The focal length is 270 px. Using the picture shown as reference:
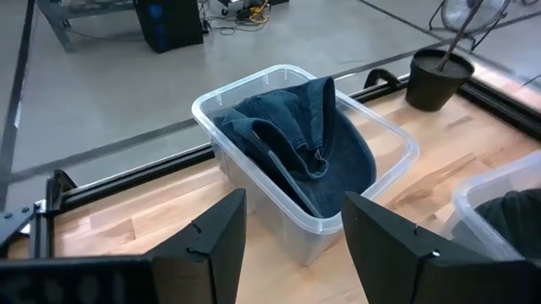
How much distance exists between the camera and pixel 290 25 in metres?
3.017

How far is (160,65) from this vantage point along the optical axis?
2.379 metres

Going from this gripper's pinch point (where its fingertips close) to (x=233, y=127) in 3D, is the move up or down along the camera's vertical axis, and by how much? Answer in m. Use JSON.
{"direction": "up", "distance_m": 0.050}

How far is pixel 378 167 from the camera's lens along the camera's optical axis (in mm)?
373

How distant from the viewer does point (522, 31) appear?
10.112 ft

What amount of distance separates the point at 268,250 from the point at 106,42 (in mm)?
3012

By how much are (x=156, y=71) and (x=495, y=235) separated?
2510 mm

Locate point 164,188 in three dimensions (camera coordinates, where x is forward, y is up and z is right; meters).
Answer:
(0.455, -0.057, -0.181)

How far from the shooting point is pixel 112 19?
9.549 ft

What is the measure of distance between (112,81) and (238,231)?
2.536 m

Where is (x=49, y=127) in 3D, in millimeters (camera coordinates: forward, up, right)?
(1810, 177, -1495)

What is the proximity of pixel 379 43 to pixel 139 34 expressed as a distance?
2419 mm

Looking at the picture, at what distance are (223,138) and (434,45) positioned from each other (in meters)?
3.209

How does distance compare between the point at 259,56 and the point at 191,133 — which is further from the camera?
the point at 259,56

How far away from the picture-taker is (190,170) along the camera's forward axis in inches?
19.01

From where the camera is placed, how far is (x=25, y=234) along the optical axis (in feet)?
1.255

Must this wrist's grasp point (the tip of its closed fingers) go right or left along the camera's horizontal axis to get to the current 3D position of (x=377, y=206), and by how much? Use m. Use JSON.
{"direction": "right", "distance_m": 0.024}

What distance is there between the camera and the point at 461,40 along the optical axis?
2.882 meters

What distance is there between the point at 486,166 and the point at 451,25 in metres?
3.243

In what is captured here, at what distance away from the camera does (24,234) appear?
15.08 inches

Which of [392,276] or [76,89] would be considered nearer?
[392,276]

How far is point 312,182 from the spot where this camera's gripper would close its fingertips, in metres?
0.250

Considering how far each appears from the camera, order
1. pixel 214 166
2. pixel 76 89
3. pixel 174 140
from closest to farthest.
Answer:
pixel 214 166, pixel 174 140, pixel 76 89

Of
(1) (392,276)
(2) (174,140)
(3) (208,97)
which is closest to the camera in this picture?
(1) (392,276)

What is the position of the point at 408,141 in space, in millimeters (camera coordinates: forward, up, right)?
(327, 16, 163)

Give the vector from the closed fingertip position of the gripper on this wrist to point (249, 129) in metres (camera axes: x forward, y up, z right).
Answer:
(0.188, 0.046, -0.035)

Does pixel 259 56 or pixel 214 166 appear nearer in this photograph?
pixel 214 166
